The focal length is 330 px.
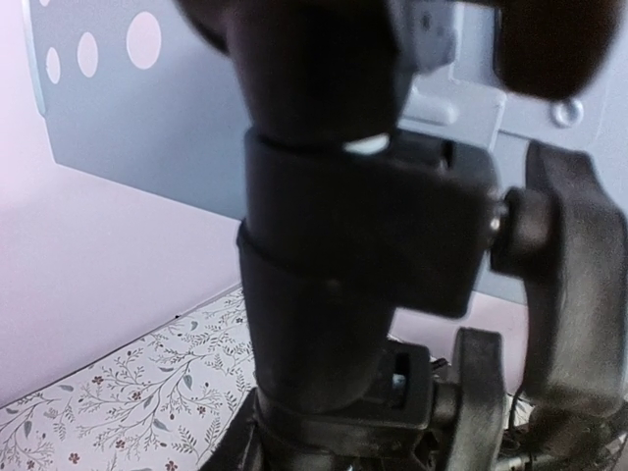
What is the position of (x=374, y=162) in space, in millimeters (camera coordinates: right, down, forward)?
(7, -8, 37)

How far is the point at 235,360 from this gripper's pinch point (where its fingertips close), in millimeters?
505

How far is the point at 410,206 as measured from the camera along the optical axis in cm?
3.8

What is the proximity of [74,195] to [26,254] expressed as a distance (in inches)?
4.15

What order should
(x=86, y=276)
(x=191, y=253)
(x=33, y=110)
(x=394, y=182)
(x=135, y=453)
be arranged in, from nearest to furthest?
(x=394, y=182)
(x=33, y=110)
(x=135, y=453)
(x=86, y=276)
(x=191, y=253)

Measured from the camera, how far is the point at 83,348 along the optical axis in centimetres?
44.9

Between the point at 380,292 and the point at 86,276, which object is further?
the point at 86,276

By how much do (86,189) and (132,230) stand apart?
0.110 metres

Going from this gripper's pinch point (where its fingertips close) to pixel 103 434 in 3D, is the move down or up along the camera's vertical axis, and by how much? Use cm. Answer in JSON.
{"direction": "down", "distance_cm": 23.8}

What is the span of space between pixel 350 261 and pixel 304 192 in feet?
0.035

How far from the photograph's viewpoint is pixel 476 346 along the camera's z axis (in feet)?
0.212

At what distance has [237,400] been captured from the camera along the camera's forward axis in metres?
0.475

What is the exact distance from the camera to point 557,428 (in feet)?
0.527

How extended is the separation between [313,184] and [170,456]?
19.29 inches

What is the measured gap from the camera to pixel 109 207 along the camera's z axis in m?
0.426

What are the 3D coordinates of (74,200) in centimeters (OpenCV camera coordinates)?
(-31.9, -4.1, 37.2)

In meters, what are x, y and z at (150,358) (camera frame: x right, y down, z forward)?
(-0.277, 0.219, 0.504)

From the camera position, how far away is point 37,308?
1.185 ft

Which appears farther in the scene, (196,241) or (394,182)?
(196,241)

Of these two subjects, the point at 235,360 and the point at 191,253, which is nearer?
the point at 235,360

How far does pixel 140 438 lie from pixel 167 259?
30.9cm

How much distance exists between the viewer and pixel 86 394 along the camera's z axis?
40.0cm

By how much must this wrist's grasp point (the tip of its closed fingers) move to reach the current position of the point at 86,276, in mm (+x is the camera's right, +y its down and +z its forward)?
(-339, 16, 331)

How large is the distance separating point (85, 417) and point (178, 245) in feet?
1.108

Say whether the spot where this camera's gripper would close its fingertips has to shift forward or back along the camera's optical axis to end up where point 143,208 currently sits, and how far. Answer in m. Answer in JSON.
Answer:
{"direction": "forward", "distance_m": 0.386}

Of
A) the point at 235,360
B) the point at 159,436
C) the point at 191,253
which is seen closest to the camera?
the point at 159,436

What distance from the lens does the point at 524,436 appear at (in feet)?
0.639
